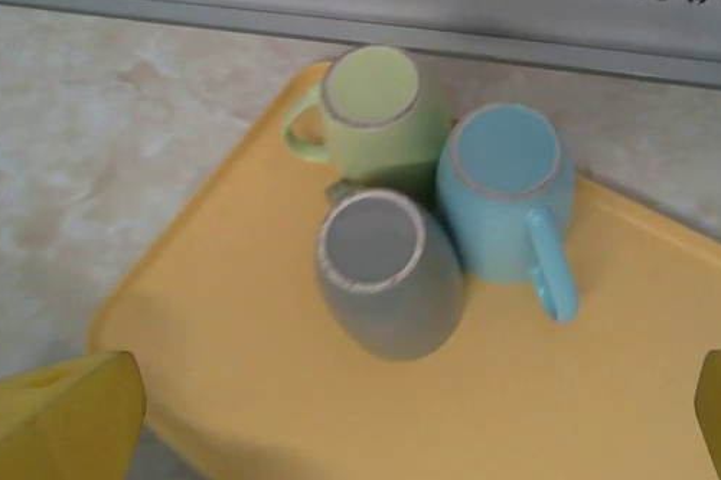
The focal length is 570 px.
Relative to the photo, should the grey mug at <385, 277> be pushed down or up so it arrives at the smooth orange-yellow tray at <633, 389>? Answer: down
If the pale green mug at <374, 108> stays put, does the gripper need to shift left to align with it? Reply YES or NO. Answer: YES
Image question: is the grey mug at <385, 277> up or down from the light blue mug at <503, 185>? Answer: down
